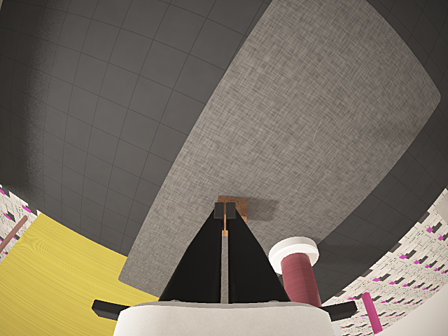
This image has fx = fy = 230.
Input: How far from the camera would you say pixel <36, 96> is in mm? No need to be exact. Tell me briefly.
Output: Approximately 254 mm.
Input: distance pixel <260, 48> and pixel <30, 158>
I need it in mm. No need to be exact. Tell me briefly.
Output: About 411 mm apart.
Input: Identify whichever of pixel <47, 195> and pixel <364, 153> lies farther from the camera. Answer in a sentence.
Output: It would be pixel <47, 195>.
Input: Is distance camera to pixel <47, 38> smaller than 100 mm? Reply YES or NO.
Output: NO.
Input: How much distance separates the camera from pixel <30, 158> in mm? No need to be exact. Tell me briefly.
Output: Close to 308 mm.
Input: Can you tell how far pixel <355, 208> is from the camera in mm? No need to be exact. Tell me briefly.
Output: Around 331 mm.
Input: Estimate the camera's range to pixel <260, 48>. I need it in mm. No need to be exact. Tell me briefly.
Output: 226 mm or so.
